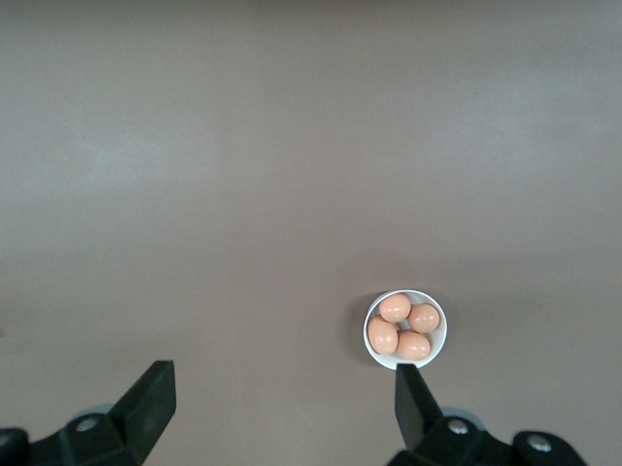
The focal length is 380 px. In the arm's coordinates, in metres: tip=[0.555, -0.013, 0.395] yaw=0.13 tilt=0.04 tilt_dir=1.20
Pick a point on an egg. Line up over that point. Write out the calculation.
Egg: pixel (381, 330)
Where the gripper would land: (298, 253)
Offset right in the image ≈ 0.114 m
Offset up in the image ≈ -0.106 m
Image right, in the arm's axes = (cos(yaw), sin(yaw)) = (cos(0.13), sin(0.13)) = (0.992, 0.130)
Image up, in the arm's axes = (-sin(yaw), cos(yaw)) = (-0.130, 0.992)
Move = offset right × image right + offset up × image up = 0.114 × (0.992, 0.130) + (-0.106) × (-0.130, 0.992) = (0.127, -0.090) m
Goal = tip + move = (0.555, -0.013) + (0.127, -0.090) = (0.682, -0.103) m
Distance to move = √(0.127² + (-0.090)²) = 0.156 m
Lined up already (within 0.02 m)? 0.156 ≥ 0.02, so no
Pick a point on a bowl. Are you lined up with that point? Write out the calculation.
Bowl: pixel (437, 337)
Where the gripper would land: (298, 253)
Offset right in the image ≈ 0.195 m
Offset up in the image ≈ -0.119 m
Image right, in the arm's axes = (cos(yaw), sin(yaw)) = (cos(0.13), sin(0.13)) = (0.992, 0.130)
Image up, in the arm's axes = (-sin(yaw), cos(yaw)) = (-0.130, 0.992)
Move = offset right × image right + offset up × image up = 0.195 × (0.992, 0.130) + (-0.119) × (-0.130, 0.992) = (0.209, -0.093) m
Goal = tip + move = (0.555, -0.013) + (0.209, -0.093) = (0.764, -0.106) m
Distance to move = √(0.209² + (-0.093)²) = 0.229 m
Lined up (within 0.02 m)? 0.229 ≥ 0.02, so no
